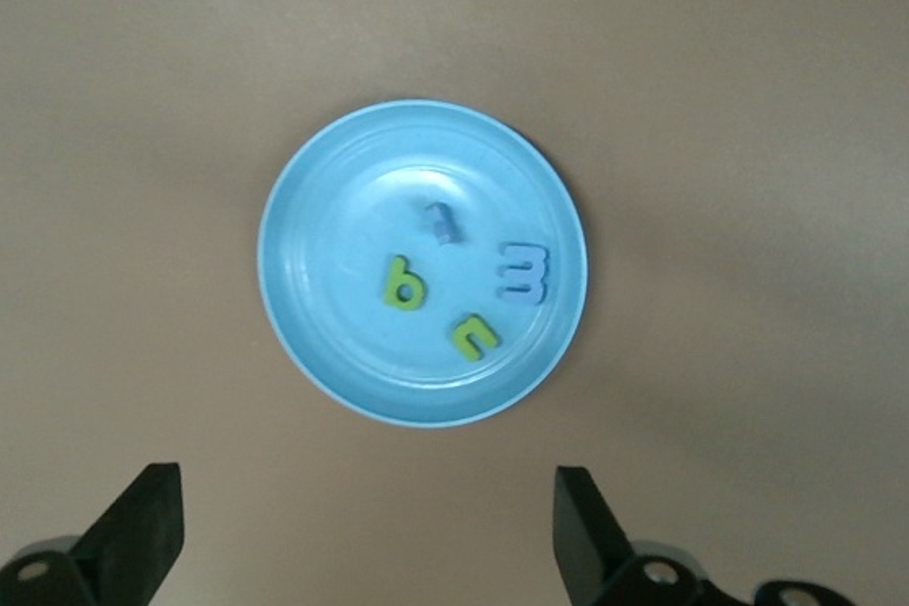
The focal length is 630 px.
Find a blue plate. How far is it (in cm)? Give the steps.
Pixel: (422, 248)
Opposite edges: (305, 145), (540, 380)
Apparent span = √((540 − 305)² + (380 − 145)²) = 332 px
Physical span ≈ 19.7 cm
Depth = focal length × physical span ÷ apparent span = 630 × 19.7 ÷ 332 = 37.4 cm
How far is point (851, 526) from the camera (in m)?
0.38
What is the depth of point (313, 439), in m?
0.44
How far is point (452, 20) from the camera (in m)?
0.37
